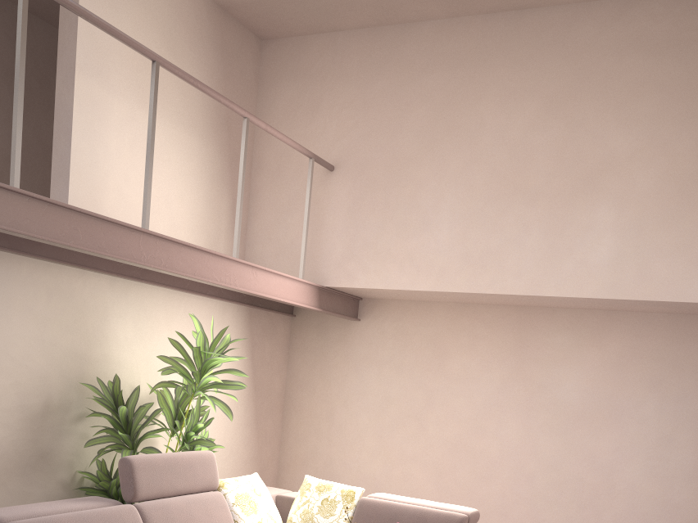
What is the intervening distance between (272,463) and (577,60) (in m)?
4.19

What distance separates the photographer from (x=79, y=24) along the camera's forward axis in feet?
17.2

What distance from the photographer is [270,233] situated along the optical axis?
21.8 ft

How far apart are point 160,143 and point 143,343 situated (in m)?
1.46

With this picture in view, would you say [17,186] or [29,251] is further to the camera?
[29,251]

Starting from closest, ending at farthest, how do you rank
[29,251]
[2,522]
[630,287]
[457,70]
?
[2,522] < [29,251] < [630,287] < [457,70]

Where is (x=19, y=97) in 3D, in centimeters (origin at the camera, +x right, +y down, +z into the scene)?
(-153, -72, 383)

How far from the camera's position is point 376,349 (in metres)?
6.75

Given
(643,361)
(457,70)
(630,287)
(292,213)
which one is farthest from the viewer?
(292,213)

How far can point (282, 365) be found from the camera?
7.07 metres

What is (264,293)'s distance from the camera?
5.57m

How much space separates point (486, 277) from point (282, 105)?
2.37 m

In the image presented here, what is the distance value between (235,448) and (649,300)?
3.59m

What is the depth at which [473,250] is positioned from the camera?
5778mm

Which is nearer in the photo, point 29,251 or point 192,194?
point 29,251

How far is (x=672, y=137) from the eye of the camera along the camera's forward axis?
5285 mm

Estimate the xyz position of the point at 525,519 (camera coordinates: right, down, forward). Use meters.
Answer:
(1.47, 2.09, 5.84)

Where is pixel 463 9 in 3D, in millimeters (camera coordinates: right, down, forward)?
(845, -1780, 6067)

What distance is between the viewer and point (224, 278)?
5.16 m

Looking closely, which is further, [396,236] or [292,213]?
[292,213]

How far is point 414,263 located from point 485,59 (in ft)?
5.08

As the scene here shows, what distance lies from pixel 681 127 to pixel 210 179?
11.5ft

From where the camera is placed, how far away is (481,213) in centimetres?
581
